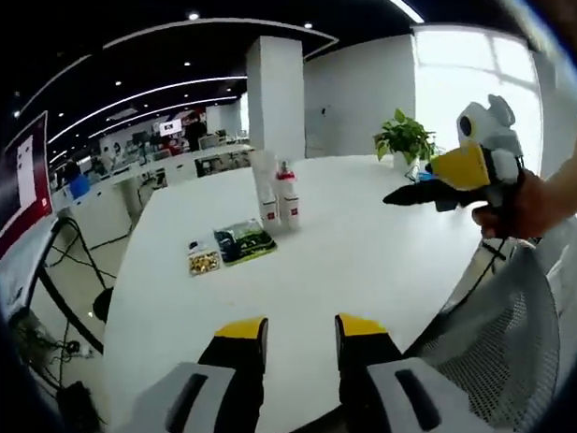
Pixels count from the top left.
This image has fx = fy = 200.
Q: Give me the depth of the white table at (364, 262).
A: 0.338 metres
Q: Distance of pixel (314, 136) from the lens?
A: 3.515 metres
Q: dist pixel (335, 259) to the white table at (364, 262)?
A: 0.055 metres
Q: I want to know how far pixel (320, 375) is from pixel (160, 233).
A: 0.506 metres
Q: distance from camera to pixel (320, 375)?
A: 0.162 metres
Q: Depth comparison between pixel (335, 259) and pixel (299, 98): which is farther?
A: Pixel (299, 98)
Q: Which is the more distant of pixel (285, 147) and pixel (286, 350)?
A: Pixel (285, 147)
